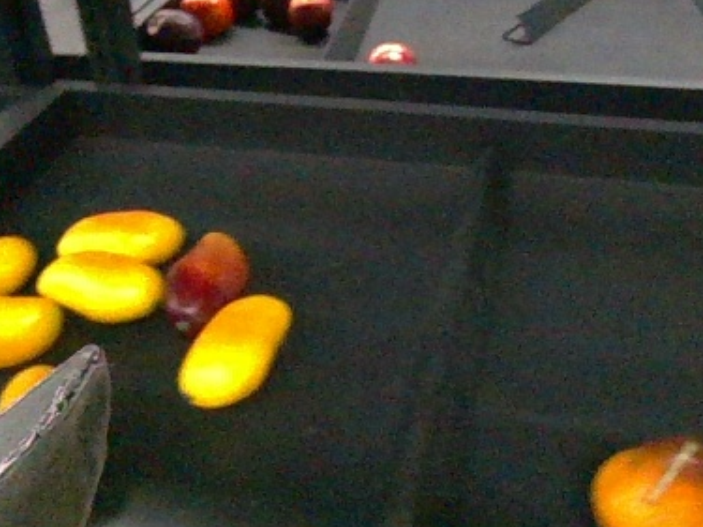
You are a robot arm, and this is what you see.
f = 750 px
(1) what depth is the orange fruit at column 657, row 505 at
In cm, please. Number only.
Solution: 47
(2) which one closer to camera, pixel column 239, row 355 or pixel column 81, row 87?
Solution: pixel column 239, row 355
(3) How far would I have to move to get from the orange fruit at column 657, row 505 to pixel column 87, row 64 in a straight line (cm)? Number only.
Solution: 92
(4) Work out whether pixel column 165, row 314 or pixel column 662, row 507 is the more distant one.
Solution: pixel column 165, row 314
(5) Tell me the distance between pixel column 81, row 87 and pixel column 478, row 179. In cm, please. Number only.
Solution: 52
